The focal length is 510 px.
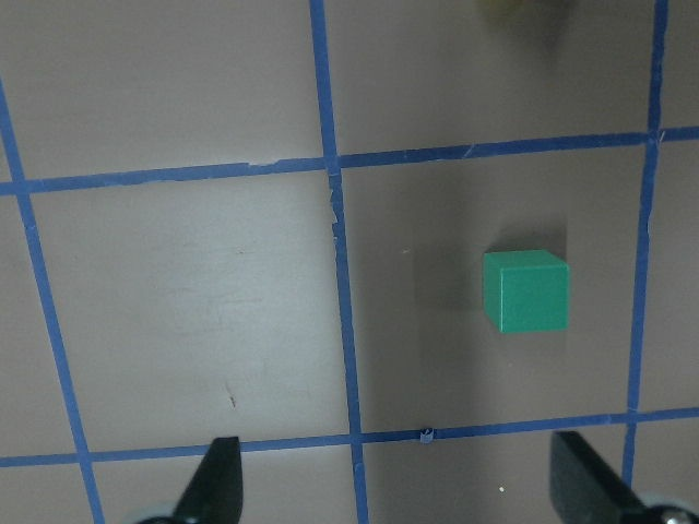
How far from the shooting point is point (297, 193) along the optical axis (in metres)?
0.39

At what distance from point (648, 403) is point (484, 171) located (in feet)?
0.83

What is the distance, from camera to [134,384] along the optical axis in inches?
16.92

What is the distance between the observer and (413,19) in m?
0.36

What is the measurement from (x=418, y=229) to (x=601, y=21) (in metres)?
0.20

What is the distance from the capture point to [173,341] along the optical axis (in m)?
0.42

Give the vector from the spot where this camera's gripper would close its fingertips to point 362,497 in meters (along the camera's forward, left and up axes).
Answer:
(0.300, 0.004, -0.155)

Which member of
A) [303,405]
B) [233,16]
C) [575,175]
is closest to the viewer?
[233,16]

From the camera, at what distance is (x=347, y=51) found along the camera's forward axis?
1.196 ft

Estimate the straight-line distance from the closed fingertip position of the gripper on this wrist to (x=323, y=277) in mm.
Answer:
254

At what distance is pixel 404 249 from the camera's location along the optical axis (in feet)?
1.32

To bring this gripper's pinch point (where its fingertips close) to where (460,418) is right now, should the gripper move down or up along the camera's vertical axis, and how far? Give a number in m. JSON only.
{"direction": "down", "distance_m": 0.077}

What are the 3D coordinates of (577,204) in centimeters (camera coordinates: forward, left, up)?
(39.4, -17.5, 4.6)

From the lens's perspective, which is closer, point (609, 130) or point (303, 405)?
point (609, 130)

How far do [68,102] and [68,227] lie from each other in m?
0.10

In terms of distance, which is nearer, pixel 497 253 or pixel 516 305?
pixel 516 305

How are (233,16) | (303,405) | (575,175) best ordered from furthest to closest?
(303,405), (575,175), (233,16)

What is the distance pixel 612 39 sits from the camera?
0.36 m

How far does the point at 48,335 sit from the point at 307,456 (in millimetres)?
241

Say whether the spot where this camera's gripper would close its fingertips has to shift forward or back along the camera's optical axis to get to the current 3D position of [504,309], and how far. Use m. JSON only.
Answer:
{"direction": "forward", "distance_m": 0.203}

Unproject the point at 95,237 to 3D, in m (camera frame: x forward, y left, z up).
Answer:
(0.397, 0.201, 0.021)

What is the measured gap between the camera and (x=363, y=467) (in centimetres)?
45.2

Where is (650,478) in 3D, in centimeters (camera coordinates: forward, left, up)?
(45.8, -27.0, -19.5)

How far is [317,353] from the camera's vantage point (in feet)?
1.39

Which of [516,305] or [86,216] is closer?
[516,305]

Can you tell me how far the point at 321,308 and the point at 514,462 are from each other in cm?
22.4

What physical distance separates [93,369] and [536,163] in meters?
0.40
